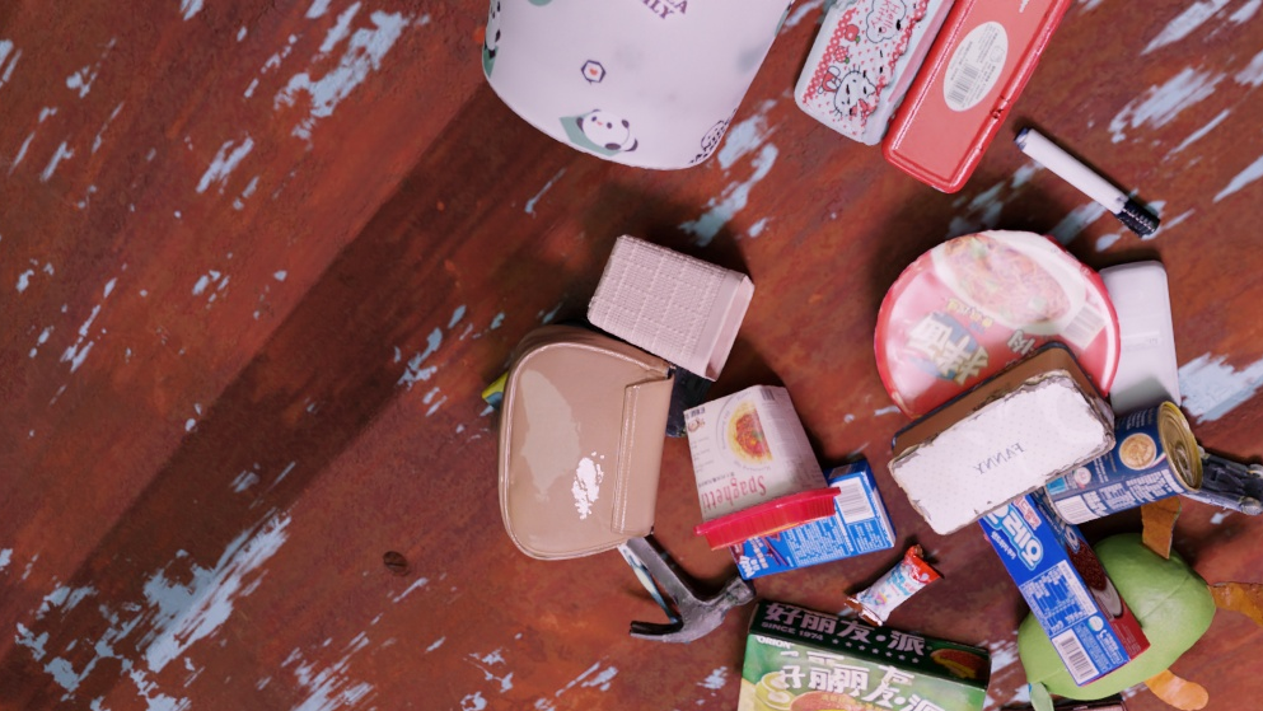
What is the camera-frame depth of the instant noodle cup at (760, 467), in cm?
102.6
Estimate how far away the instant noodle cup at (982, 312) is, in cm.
94.8
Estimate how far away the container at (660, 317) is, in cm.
97.8
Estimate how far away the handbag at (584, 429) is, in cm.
103.4
